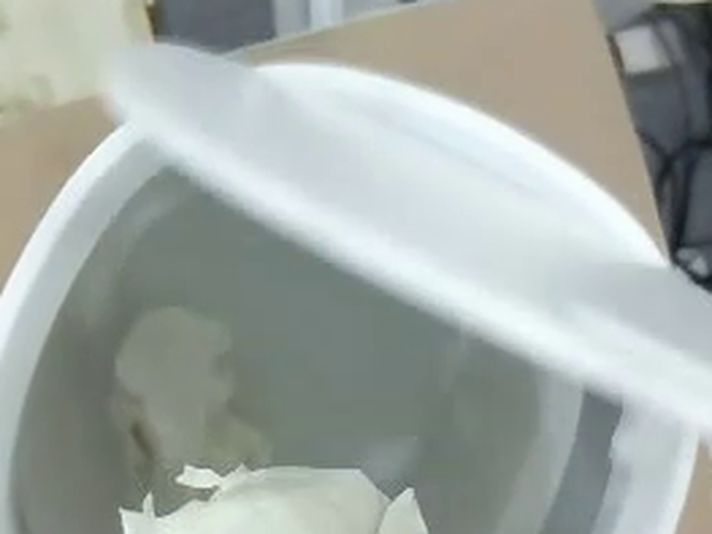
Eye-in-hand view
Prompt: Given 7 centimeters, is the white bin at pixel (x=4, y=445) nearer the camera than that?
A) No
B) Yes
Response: A

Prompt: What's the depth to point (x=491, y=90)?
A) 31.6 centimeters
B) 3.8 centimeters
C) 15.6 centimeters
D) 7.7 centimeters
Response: A

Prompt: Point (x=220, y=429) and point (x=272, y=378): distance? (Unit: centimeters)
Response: 2.1 centimeters.

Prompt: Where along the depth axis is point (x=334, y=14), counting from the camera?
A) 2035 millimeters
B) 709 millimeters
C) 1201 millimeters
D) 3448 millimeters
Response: C

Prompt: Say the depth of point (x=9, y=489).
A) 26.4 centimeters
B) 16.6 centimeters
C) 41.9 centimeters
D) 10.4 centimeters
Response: B

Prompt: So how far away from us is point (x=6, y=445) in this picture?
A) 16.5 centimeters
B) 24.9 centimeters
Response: A

